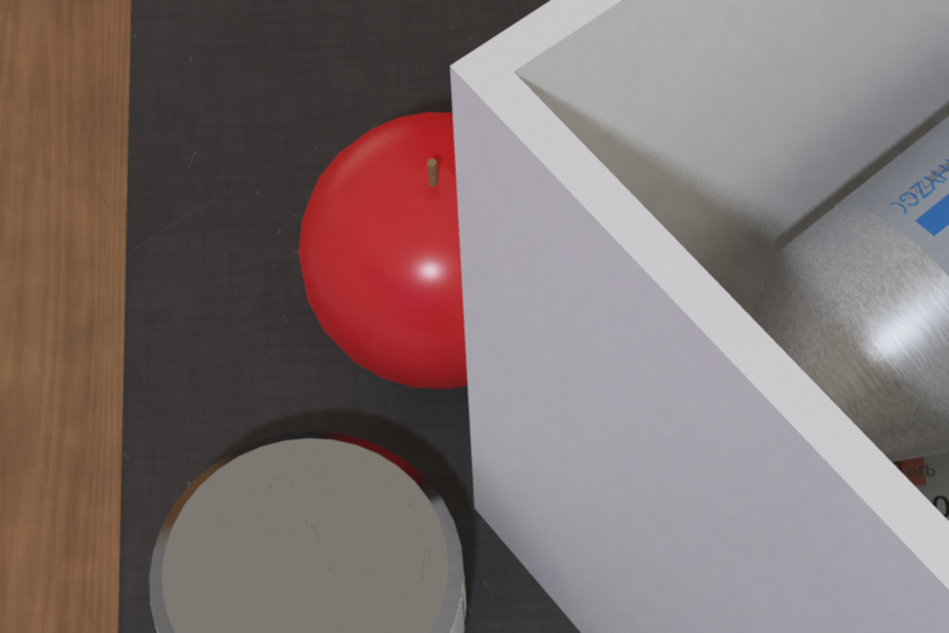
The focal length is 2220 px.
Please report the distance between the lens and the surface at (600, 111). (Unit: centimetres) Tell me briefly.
About 49 centimeters.
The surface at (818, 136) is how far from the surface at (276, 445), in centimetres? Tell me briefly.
About 17 centimeters, straight-line.
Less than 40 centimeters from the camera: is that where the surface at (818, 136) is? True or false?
False
